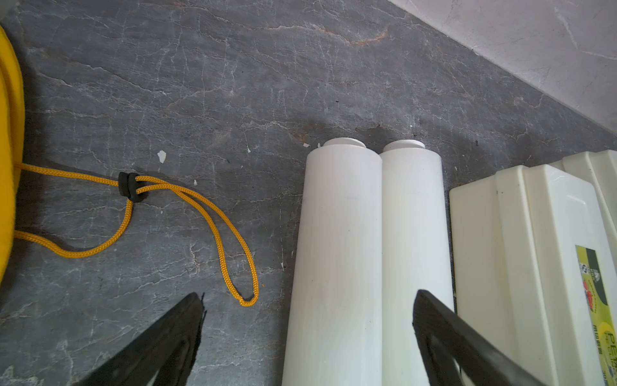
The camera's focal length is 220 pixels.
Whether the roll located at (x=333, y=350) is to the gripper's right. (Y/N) Y
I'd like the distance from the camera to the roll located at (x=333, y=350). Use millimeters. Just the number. 131
